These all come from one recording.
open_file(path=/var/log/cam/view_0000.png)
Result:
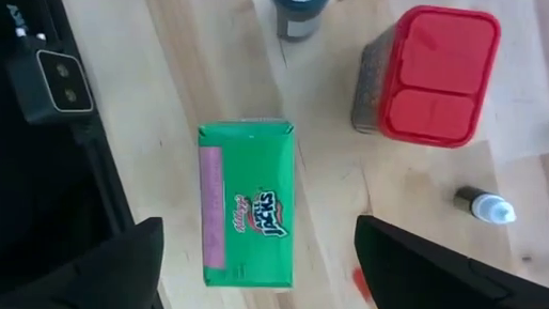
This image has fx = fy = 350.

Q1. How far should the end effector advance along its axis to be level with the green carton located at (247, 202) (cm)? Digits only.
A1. 3.8

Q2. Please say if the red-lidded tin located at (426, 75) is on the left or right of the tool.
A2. right

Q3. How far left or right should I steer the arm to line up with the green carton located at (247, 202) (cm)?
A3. 0.5 left

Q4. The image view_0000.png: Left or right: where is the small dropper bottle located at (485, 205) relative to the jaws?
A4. right

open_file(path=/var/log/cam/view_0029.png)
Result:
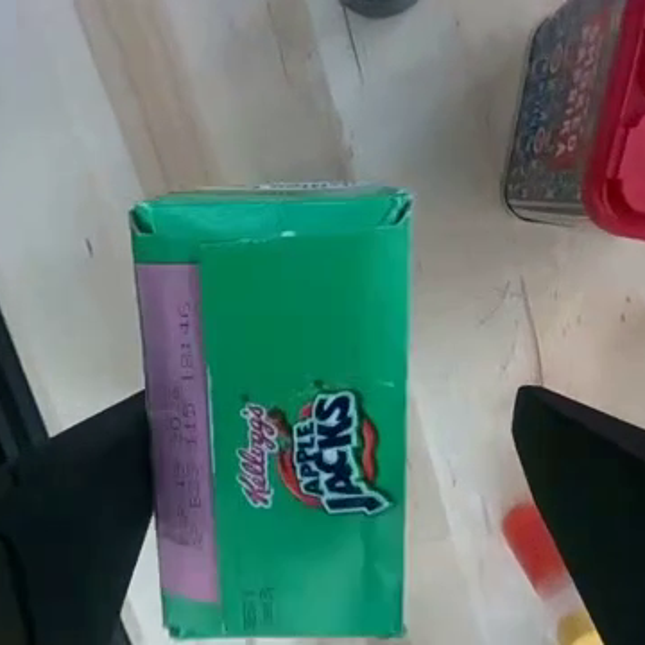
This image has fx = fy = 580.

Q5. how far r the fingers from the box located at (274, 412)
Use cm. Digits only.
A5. 2.9

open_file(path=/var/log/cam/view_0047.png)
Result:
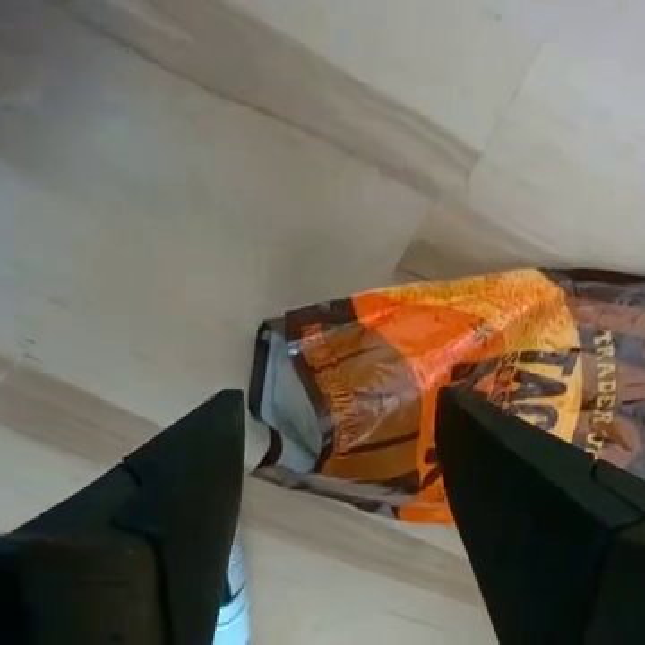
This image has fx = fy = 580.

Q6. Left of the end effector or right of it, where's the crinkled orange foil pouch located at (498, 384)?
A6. right

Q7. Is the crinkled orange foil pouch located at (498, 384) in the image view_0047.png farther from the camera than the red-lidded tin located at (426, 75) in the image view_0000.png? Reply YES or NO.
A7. NO.

